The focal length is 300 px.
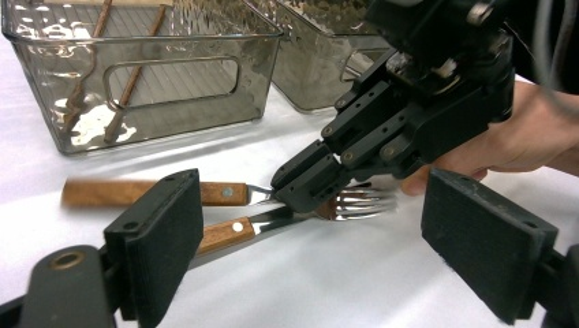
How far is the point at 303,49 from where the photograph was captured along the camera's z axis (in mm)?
254

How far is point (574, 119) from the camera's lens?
0.164 meters

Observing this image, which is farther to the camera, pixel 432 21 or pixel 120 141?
pixel 120 141

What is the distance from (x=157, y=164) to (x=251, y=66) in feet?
0.311

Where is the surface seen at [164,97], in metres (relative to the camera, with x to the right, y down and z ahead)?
(-0.105, -0.056, 0.248)

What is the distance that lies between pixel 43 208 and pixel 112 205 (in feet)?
0.123

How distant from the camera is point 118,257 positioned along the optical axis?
61mm

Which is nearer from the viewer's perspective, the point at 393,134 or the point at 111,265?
the point at 111,265

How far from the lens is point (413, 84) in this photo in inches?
6.03

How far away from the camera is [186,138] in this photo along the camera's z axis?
22.3cm

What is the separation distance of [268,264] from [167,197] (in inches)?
4.09

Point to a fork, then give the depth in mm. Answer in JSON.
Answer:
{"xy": [355, 202], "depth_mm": 213}

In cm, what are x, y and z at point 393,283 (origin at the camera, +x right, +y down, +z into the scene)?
(6.2, 7.0, 17.4)

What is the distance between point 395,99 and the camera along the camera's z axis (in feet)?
0.576

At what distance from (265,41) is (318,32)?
0.052m

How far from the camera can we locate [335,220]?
19.8 cm

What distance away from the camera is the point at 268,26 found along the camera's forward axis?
0.738 ft

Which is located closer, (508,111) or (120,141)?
(508,111)
